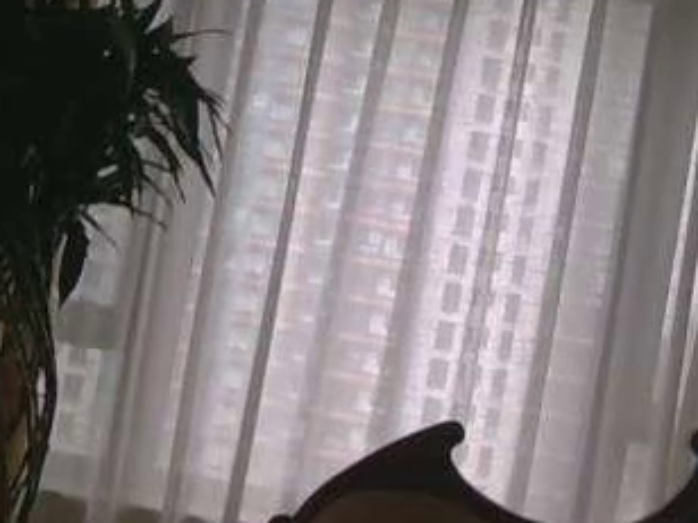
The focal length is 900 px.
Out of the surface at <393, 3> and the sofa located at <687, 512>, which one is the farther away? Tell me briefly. The farther one is the surface at <393, 3>.
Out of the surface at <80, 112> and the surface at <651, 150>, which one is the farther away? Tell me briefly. The farther one is the surface at <651, 150>.
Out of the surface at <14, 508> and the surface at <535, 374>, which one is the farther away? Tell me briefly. The farther one is the surface at <535, 374>.
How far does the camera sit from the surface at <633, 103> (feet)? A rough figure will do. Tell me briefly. The depth is 8 feet.
